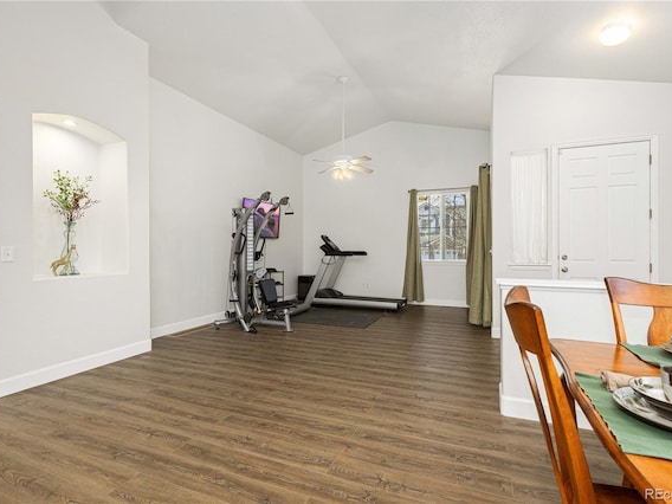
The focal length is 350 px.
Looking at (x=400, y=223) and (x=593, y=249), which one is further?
(x=400, y=223)

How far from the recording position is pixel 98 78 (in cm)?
348

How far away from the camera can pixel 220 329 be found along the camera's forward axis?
5025mm

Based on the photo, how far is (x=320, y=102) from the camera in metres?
5.87

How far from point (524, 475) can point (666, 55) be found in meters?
3.79

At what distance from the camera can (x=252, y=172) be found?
20.9ft

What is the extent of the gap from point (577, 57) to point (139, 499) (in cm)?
479

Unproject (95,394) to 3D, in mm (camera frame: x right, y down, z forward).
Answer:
(-1901, 1128, 2801)

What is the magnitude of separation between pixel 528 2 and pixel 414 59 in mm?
1472

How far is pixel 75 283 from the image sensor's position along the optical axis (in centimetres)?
330

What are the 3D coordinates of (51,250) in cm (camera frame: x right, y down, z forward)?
(-290, -2, 363)

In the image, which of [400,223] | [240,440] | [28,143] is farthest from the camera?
[400,223]

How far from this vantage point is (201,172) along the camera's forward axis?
5.25 metres

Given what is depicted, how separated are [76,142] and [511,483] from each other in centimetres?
473

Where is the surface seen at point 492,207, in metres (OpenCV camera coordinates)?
(1.93, -0.55, 4.26)

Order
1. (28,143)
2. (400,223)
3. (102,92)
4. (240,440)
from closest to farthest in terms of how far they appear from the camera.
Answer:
1. (240,440)
2. (28,143)
3. (102,92)
4. (400,223)

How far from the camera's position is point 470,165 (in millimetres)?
6680

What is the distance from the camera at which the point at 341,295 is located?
7210 millimetres

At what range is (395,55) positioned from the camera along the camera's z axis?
4049mm

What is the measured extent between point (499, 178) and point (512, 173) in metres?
0.15

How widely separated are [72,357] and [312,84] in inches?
177

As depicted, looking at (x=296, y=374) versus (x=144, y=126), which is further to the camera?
(x=144, y=126)
